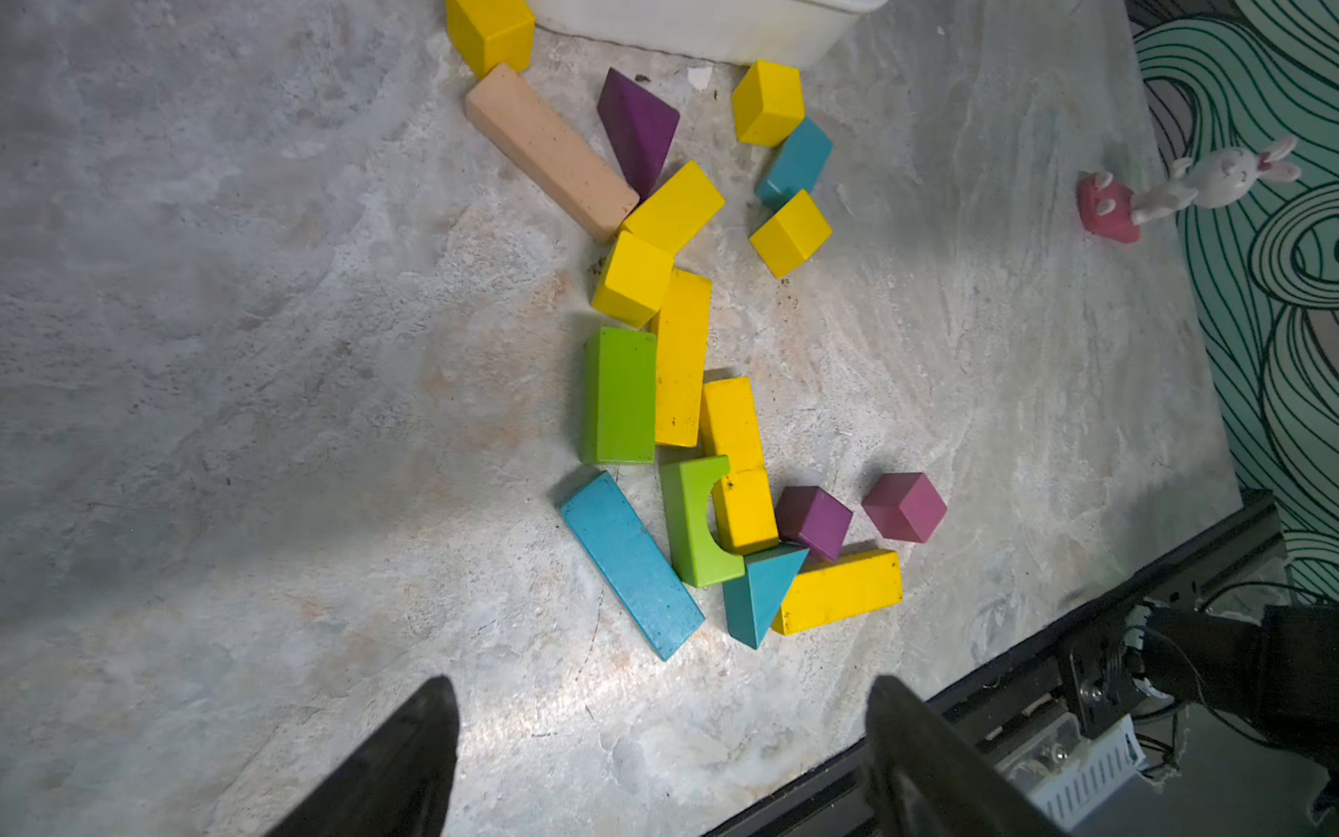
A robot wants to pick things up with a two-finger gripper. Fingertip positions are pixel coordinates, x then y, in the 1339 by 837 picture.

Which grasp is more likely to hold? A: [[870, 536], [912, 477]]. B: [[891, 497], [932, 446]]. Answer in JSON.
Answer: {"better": "A", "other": "finger_hits_object"}

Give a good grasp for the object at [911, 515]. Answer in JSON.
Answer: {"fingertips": [[866, 530], [899, 463]]}

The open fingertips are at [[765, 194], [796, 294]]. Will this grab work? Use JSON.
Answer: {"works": true}

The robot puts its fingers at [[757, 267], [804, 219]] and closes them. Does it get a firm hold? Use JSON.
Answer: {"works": true}

